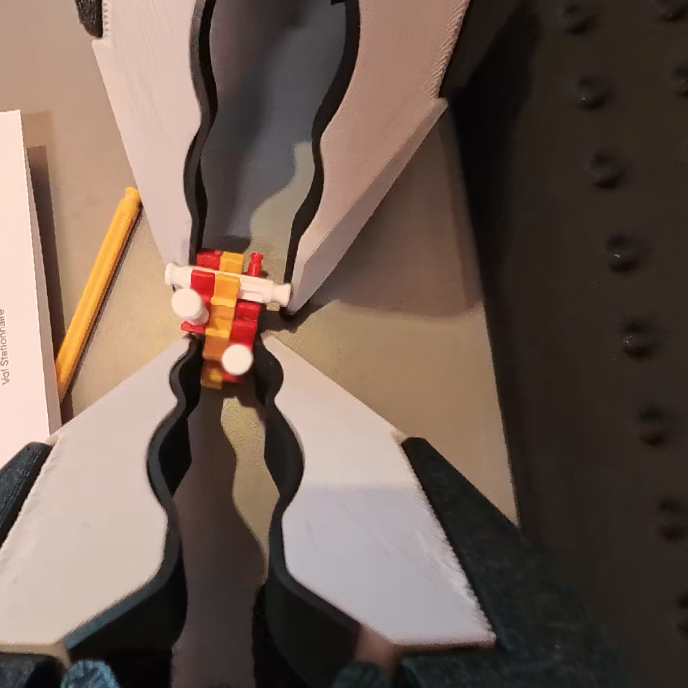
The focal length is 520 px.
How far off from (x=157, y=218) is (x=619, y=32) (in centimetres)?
12.9

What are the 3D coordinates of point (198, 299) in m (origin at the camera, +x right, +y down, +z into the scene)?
(-0.036, -0.010, 0.120)

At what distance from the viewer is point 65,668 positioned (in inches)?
2.06

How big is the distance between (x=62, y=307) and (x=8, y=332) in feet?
0.07

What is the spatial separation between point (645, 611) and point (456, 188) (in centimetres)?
12.0

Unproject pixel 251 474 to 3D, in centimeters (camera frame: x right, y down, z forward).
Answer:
(-2.8, 3.8, 14.5)

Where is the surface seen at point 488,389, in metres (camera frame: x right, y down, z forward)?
(0.038, 0.014, 0.158)

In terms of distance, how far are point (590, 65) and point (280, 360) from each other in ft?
0.37

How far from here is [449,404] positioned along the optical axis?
15.6 cm

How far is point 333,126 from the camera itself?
117 mm

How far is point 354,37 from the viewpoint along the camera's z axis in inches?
4.41

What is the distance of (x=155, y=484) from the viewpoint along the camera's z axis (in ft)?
0.26

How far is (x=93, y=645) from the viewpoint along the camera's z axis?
0.06m

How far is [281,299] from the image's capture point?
13.8 centimetres

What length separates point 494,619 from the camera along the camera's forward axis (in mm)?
67

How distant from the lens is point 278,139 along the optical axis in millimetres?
166
